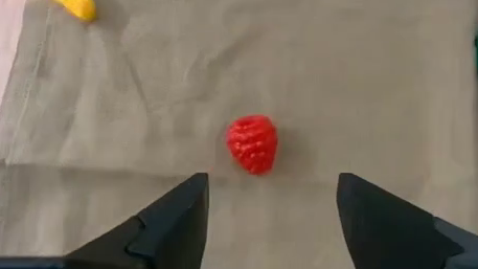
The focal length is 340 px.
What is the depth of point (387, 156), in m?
0.17
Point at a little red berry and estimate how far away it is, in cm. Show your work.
Pixel: (254, 144)
Edge pixels: (252, 115), (252, 174)
Apparent size = 174 - 115 = 59 px
Actual size ~ 2.6 cm
Depth = focal length * actual size / apparent size = 340 * 2.6 / 59 = 15.0 cm
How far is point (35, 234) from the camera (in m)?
0.15
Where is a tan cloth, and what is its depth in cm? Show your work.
Pixel: (351, 65)
Edge pixels: (1, 108), (475, 157)
Apparent size = sqrt((475 - 1)**2 + (157 - 108)**2) = 477 px
Actual size ~ 23.0 cm
Depth = focal length * actual size / apparent size = 340 * 23.0 / 477 = 16.4 cm
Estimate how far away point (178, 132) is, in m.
0.16
